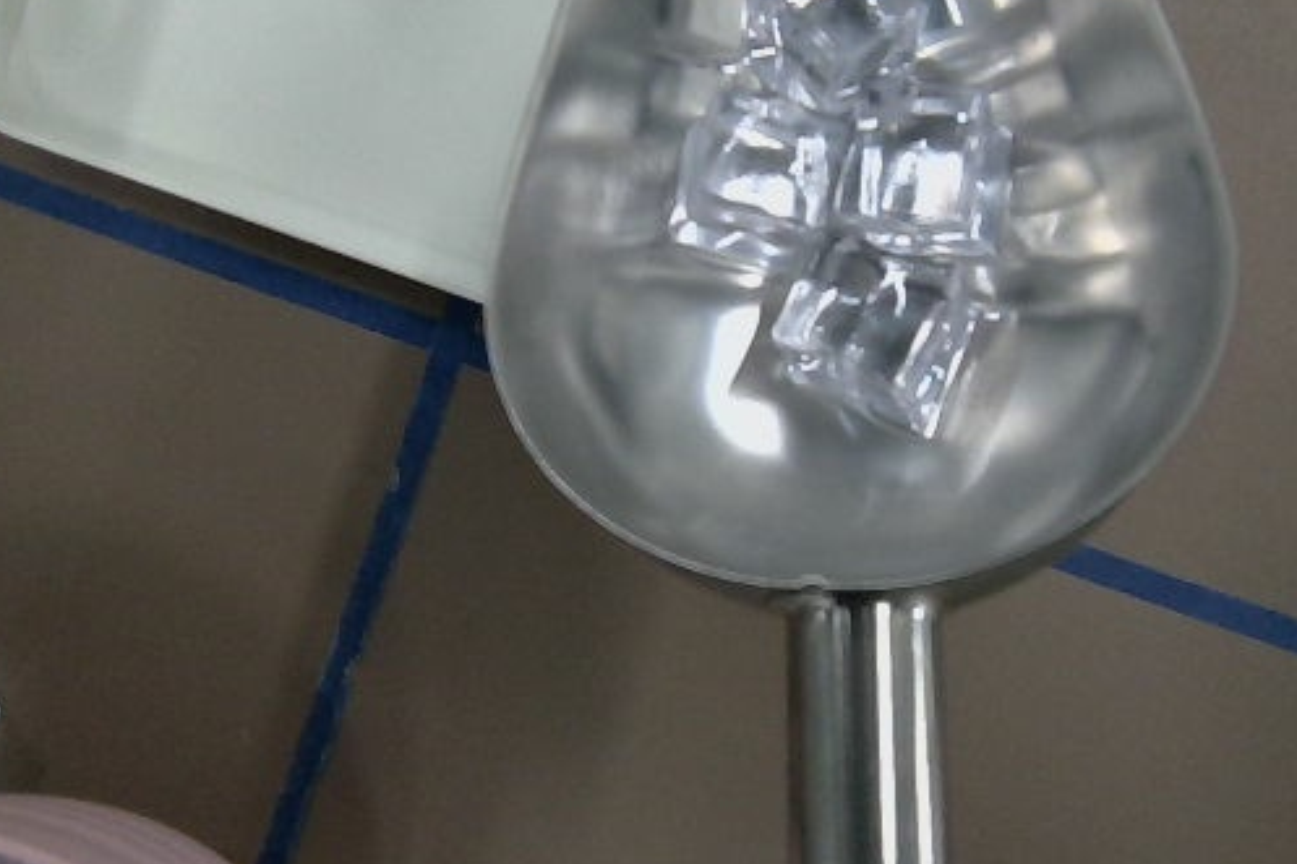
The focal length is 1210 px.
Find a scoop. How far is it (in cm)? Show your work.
Position in the image: (640, 385)
Opposite edges: (491, 295), (1134, 486)
Size in the image = √((1134 - 491)² + (486 - 295)²) = 671 px
Physical size ≈ 8.8 cm
Depth = focal length × physical size / size in the image = 1210 × 8.8 / 671 = 15.9 cm
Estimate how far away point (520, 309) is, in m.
0.16
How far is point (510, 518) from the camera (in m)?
0.35
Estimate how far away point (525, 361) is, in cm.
15.9
